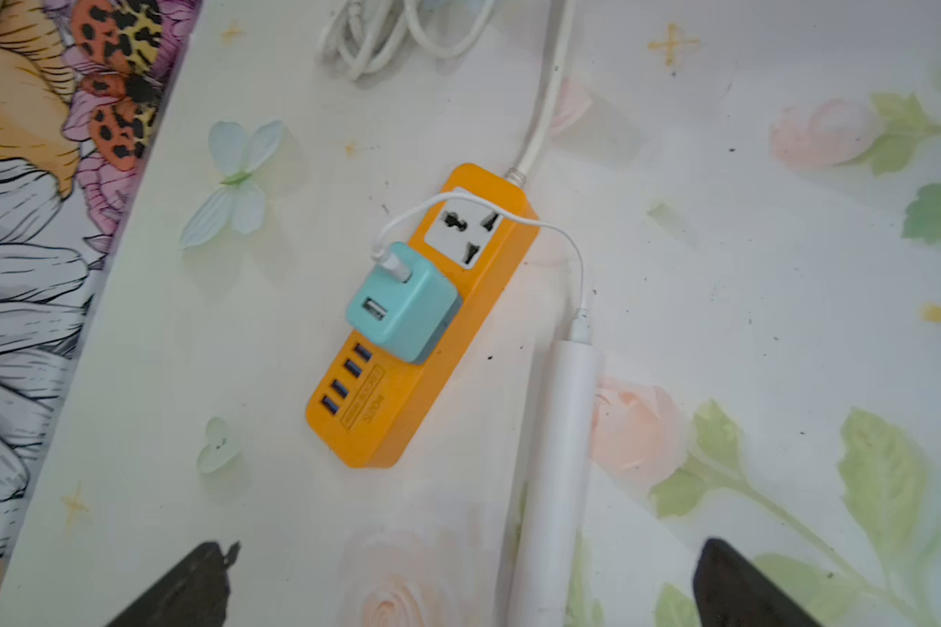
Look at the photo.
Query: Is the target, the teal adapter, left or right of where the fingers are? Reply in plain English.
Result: The teal adapter? left.
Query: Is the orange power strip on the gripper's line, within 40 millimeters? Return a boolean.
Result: false
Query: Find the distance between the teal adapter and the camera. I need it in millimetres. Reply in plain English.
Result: About 205 millimeters from the camera.
